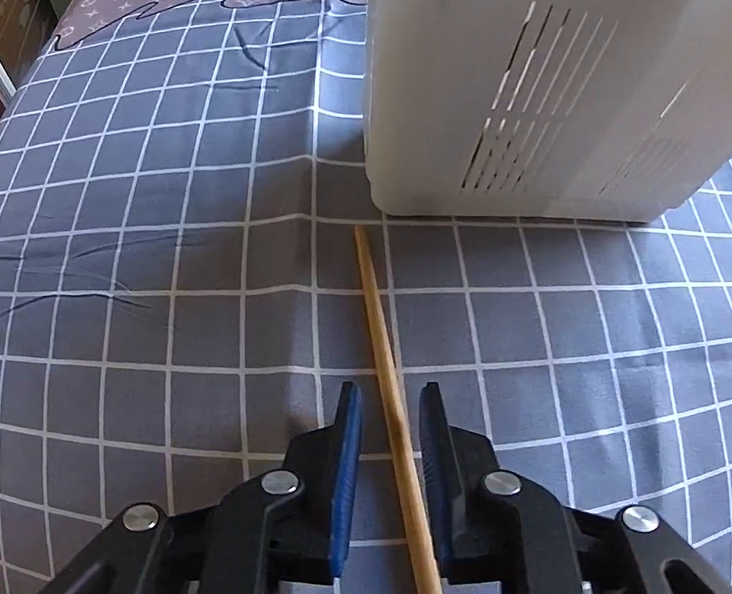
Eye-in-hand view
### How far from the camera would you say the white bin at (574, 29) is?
3.2 inches

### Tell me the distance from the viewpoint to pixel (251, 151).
6.9 inches

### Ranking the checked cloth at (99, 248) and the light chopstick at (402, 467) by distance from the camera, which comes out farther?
the checked cloth

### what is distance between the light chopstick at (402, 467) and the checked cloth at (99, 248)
5.4 inches

